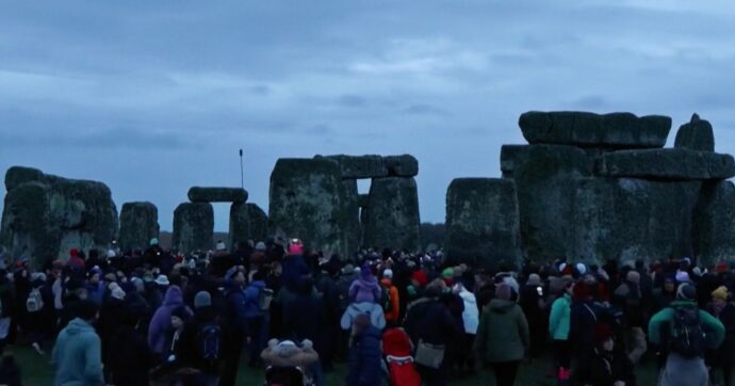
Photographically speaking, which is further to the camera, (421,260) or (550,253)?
(550,253)

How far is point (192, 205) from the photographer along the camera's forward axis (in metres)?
46.1

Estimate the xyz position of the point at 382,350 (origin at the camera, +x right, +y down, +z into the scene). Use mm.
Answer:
(143, 1456, 14445)

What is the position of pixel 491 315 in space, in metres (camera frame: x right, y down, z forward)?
(1.25, 1.23, 15.70)

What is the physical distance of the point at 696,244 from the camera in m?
28.9

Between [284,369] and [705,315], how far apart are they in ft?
15.0

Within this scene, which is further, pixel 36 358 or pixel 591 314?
pixel 36 358

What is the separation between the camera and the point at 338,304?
59.9 ft

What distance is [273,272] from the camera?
1869 cm

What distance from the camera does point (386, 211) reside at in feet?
136

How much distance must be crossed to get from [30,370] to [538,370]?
6246mm

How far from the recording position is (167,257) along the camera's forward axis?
2353 centimetres

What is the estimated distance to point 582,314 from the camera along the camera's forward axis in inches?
634

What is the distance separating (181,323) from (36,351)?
26.0ft

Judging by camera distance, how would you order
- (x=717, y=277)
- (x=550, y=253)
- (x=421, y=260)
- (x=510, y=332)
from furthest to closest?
(x=550, y=253) > (x=421, y=260) > (x=717, y=277) > (x=510, y=332)

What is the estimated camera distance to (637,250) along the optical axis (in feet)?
91.2

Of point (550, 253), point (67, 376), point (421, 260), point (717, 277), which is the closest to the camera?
point (67, 376)

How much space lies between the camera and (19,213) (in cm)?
2883

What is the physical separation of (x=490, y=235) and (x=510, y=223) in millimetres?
444

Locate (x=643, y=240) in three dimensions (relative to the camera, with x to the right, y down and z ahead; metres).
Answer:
(4.92, 0.84, 27.78)

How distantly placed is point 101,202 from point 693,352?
18.6 metres

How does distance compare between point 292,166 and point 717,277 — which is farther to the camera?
point 292,166

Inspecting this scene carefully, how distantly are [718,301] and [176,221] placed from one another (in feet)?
102
